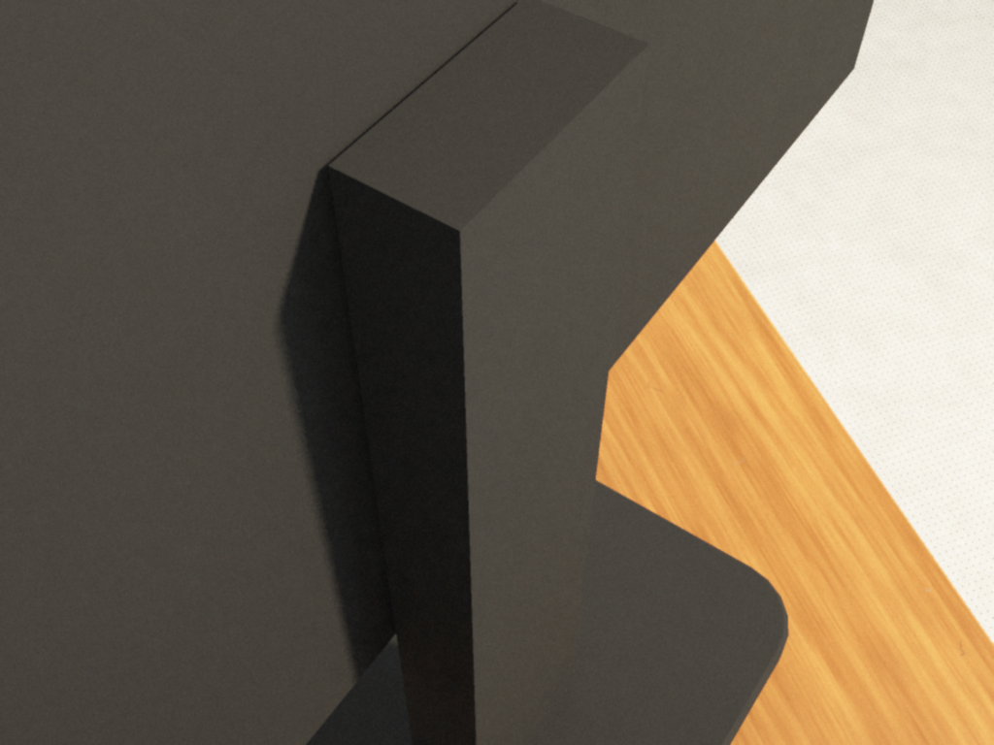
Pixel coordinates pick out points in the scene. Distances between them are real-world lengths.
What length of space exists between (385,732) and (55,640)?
9.40 inches

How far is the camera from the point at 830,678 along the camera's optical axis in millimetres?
425

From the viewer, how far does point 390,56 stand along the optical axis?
0.603 ft

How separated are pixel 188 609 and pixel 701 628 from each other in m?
0.257

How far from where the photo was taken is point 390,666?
0.417m

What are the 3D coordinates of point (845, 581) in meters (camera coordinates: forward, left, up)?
(0.450, -0.134, -0.080)

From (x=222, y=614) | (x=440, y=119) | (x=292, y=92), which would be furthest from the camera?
(x=222, y=614)

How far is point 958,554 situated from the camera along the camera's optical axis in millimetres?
1411

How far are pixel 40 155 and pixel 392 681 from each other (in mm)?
311

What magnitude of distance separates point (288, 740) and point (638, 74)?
0.176m

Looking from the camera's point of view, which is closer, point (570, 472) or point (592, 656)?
point (570, 472)

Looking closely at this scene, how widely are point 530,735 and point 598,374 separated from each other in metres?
0.172

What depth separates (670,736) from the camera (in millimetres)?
401

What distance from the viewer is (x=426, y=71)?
19.5 centimetres

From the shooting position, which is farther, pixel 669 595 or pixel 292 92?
pixel 669 595

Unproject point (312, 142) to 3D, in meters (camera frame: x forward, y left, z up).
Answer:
(0.177, 0.028, 0.035)

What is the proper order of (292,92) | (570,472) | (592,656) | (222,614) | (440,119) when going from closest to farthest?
(292,92) < (440,119) < (222,614) < (570,472) < (592,656)

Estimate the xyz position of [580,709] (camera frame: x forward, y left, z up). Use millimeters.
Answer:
(407, -29, -117)

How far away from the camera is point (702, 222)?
378mm

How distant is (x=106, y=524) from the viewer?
6.96 inches

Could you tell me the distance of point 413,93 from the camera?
0.191 meters

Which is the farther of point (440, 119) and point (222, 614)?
point (222, 614)

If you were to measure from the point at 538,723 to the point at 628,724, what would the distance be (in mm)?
36
